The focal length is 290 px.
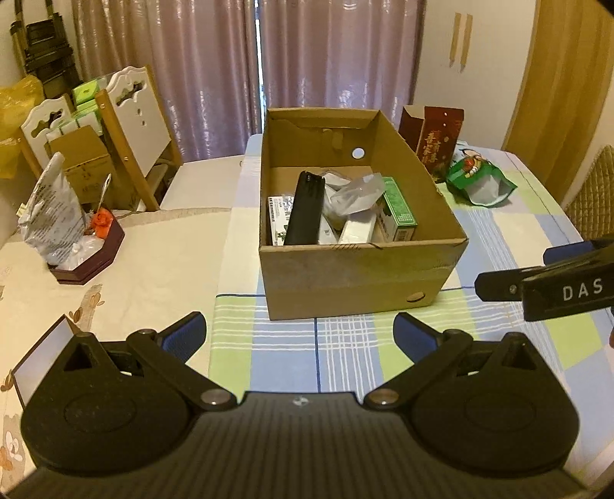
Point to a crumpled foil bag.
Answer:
(53,207)

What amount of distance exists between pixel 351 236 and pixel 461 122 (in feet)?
1.07

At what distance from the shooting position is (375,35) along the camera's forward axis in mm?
1097

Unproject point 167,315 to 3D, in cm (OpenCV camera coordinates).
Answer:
(-31.4, 16.9, 61.0)

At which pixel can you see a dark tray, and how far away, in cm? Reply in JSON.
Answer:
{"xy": [88, 261], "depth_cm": 65.9}

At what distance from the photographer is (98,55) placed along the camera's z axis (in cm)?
104.0

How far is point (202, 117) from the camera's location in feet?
4.52

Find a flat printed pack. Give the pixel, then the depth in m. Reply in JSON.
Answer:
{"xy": [277, 215], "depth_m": 0.379}

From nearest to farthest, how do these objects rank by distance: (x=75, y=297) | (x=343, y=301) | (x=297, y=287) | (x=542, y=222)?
1. (x=297, y=287)
2. (x=343, y=301)
3. (x=542, y=222)
4. (x=75, y=297)

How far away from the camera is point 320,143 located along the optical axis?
1.676 feet

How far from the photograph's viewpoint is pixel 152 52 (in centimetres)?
107.5

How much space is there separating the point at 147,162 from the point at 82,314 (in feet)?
1.90

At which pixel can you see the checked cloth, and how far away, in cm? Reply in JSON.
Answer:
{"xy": [345, 353], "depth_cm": 30.3}

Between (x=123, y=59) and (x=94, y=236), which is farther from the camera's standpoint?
(x=123, y=59)

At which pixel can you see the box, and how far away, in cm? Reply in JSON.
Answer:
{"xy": [360, 275], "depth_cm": 27.4}

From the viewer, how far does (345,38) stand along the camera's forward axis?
113.0 centimetres

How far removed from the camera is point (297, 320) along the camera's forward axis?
33.3cm

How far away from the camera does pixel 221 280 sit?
37.2 cm

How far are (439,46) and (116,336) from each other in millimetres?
1562

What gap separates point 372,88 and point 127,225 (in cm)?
131.5

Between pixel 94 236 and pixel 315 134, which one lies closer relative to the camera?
pixel 315 134

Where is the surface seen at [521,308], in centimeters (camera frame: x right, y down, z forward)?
(33.5, 9.7, 32.9)

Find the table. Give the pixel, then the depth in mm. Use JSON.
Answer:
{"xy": [153, 261], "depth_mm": 722}
